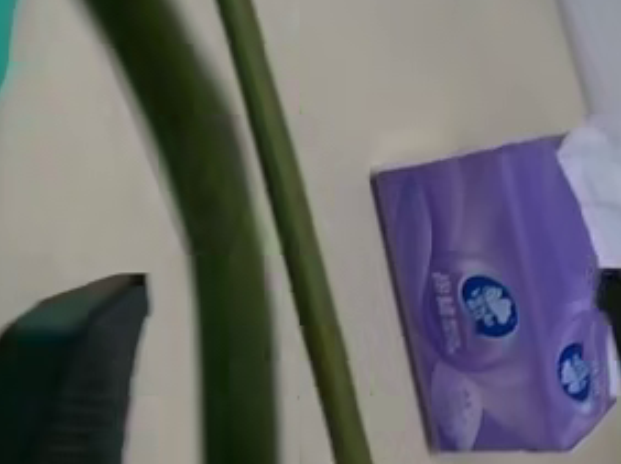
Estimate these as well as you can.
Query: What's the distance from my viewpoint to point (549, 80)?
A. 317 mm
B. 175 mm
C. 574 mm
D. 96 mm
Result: C. 574 mm
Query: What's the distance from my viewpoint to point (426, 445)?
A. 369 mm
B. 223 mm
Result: A. 369 mm
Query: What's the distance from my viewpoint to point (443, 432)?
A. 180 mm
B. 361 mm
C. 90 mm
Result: B. 361 mm
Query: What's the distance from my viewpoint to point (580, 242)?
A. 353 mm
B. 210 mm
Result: A. 353 mm
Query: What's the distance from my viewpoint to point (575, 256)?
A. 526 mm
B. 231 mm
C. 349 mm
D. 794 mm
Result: C. 349 mm
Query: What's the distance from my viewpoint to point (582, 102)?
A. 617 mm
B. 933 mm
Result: A. 617 mm
